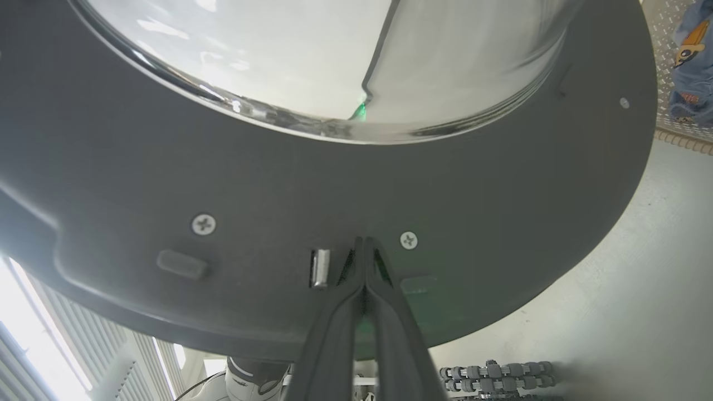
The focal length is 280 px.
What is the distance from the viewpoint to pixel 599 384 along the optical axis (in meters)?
0.387

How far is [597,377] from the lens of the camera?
392mm

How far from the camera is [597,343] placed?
1.313 ft

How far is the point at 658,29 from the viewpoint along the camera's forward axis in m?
0.289

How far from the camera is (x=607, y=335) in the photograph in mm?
389

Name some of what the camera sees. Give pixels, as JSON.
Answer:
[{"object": "metal latch", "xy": [321, 268]}]

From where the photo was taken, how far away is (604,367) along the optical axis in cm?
38.5

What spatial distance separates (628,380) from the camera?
352 mm
